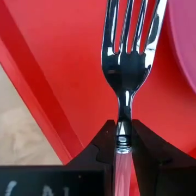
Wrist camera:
Measured from the camera, the spot at (40, 10) is 5.7 inches away.
The direct distance between the spot at (80, 51) and the fork at (127, 60) works out to 3.2 inches.
The spot at (40, 10) and the spot at (66, 121) sit about 3.9 inches from each other.
In this photo, of the spot at (41, 99) and the fork at (127, 60), the more distant one is the spot at (41, 99).
The scene depth at the spot at (2, 150) is 6.6 inches.
The distance from the camera to the spot at (75, 148) is 6.7 inches.
The camera is separated from the spot at (66, 121) by 6.7 inches.
